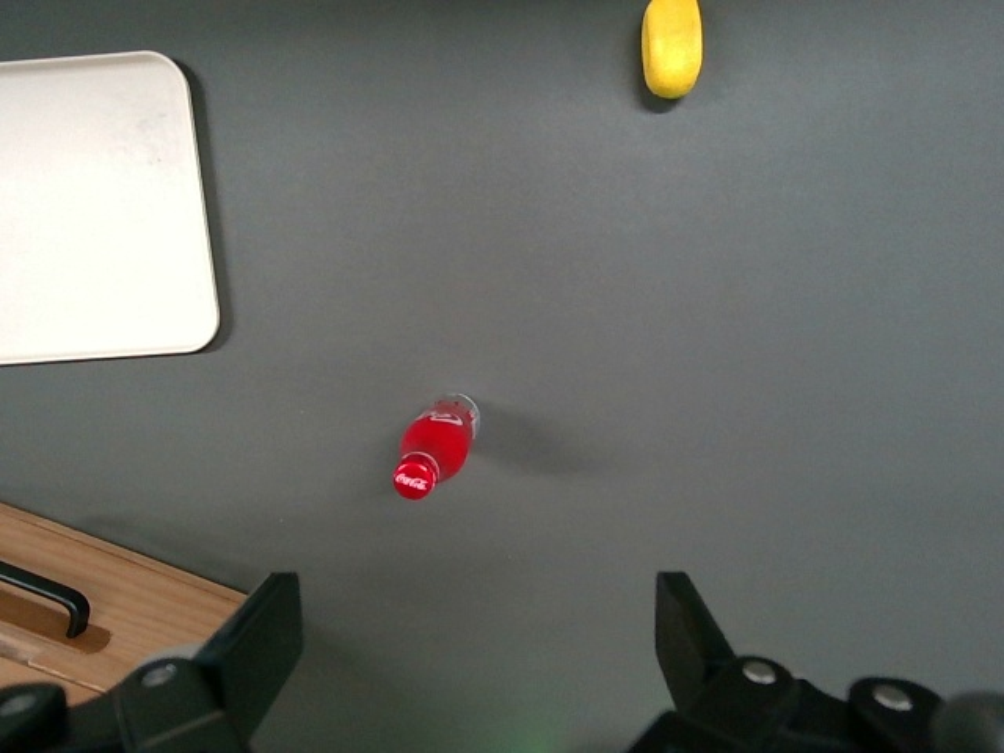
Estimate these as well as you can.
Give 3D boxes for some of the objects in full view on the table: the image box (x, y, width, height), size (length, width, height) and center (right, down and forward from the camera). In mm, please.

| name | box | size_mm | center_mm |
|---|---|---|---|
| red coca-cola bottle | [394, 394, 86, 106] | [46, 40, 189] | [-47, 46, 492] |

